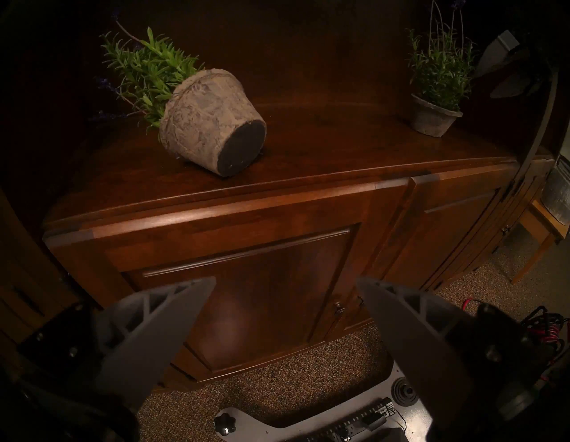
**Question:** Tell me how far into the scene the spot at (x=86, y=146) sits, measured from the camera. (in cm)
**Answer:** Roughly 27.1 centimeters.

**Question:** How far apart are the spot at (x=226, y=425) and the spot at (x=331, y=271) in real space, point to point? (in cm)
**Answer:** Around 49.3 centimeters, point to point.

**Question:** Roughly how far is the spot at (x=101, y=95) from the spot at (x=300, y=165) in the actual scene? (in cm)
**Answer:** It's about 36.8 centimeters.

**Question:** Does the gap between the lens and the spot at (x=331, y=271) exceed 30 centimeters? (yes/no)
**Answer:** yes

